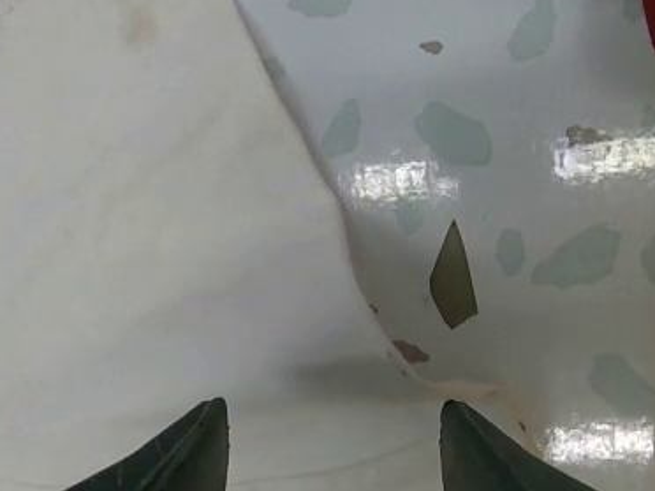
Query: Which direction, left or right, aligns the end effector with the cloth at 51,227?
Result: left
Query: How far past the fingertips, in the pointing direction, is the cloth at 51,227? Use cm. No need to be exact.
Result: 7 centimetres
